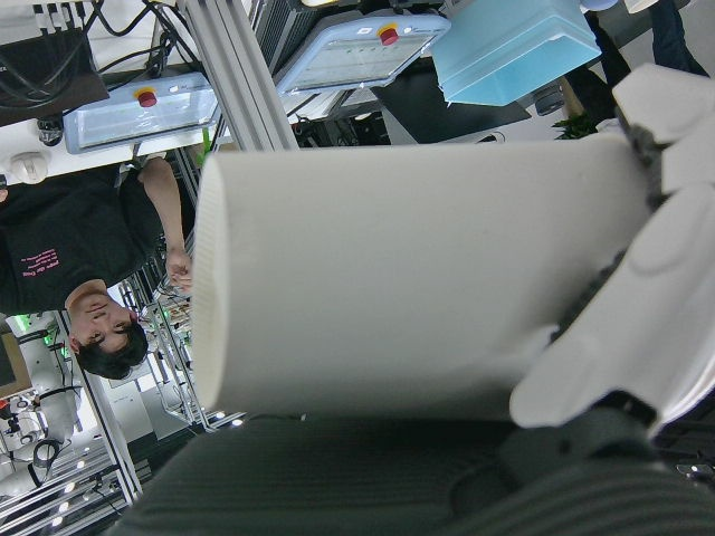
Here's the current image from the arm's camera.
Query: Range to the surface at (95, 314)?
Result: 147.7 centimetres.
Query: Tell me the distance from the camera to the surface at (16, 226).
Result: Looks like 137.5 centimetres.
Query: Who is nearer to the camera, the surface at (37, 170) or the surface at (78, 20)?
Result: The surface at (78, 20) is closer to the camera.
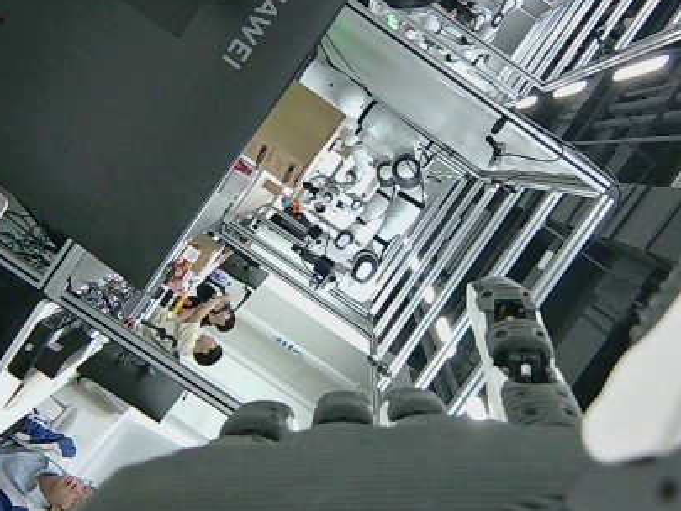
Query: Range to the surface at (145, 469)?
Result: 10.9 centimetres.
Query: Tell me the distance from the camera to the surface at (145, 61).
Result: Looks like 68.9 centimetres.
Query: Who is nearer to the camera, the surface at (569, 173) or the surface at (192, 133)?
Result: The surface at (192, 133) is closer to the camera.
